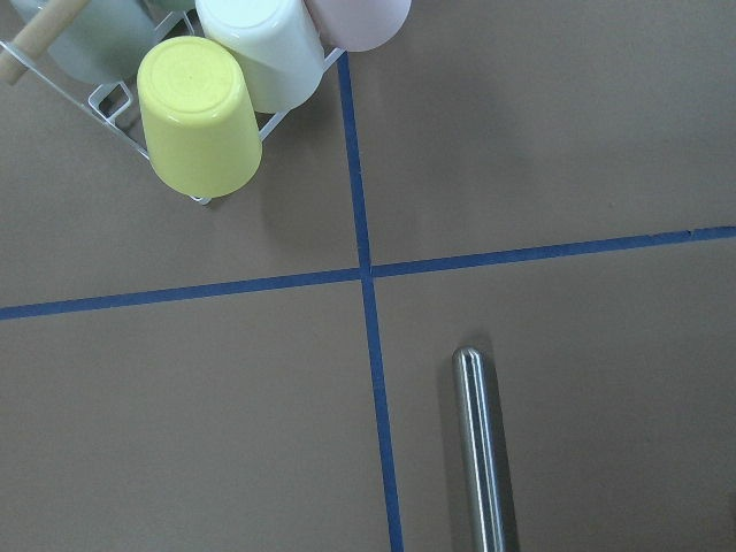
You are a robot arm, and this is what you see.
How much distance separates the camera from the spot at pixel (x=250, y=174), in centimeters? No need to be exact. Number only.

36

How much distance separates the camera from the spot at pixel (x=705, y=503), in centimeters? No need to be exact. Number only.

41

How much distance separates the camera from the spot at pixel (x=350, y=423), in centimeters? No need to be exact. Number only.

43

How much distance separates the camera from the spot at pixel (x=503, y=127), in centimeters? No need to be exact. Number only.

45

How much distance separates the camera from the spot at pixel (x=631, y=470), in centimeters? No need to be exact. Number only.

42

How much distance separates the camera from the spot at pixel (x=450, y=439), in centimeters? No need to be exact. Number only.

42

